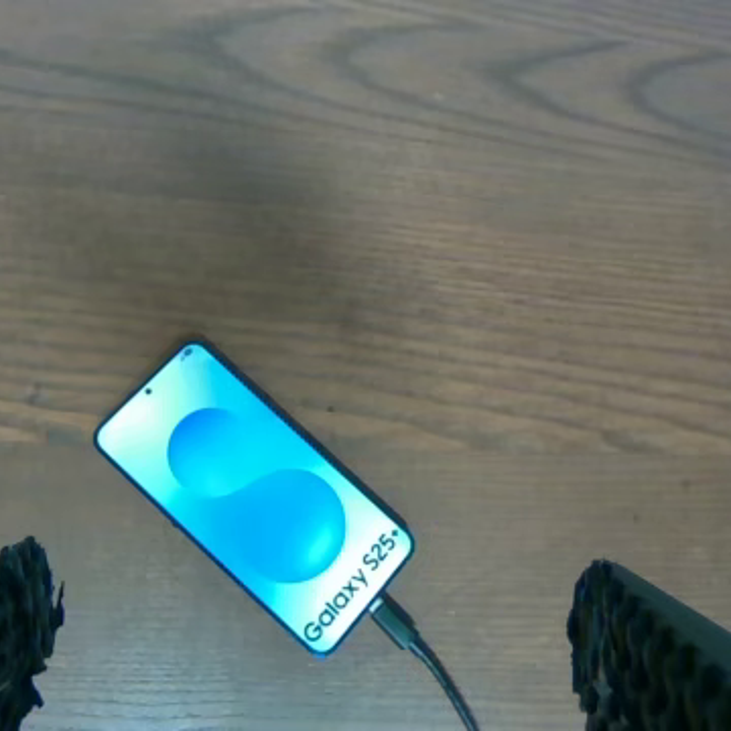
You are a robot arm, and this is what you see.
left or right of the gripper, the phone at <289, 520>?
Left
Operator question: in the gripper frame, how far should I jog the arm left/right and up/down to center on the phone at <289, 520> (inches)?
0.5 inches left, 5.5 inches down
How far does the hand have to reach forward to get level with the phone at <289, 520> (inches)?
Approx. 7.4 inches
